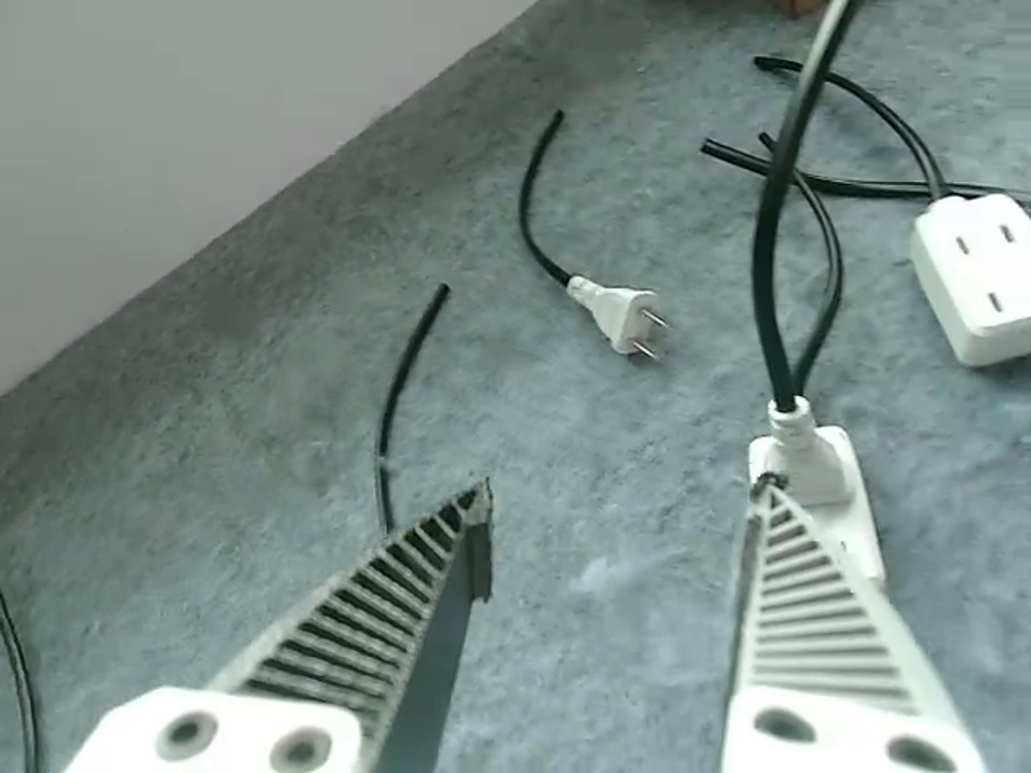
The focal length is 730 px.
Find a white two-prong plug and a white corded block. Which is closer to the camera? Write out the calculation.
White two-prong plug: pixel (817, 459), depth: about 18.7 cm
White corded block: pixel (972, 245), depth: about 21.4 cm
Comparison: 18.7 < 21.4
Closer to the camera: white two-prong plug
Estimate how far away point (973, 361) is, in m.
0.212
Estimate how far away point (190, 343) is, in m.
0.404
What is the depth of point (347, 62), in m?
0.414
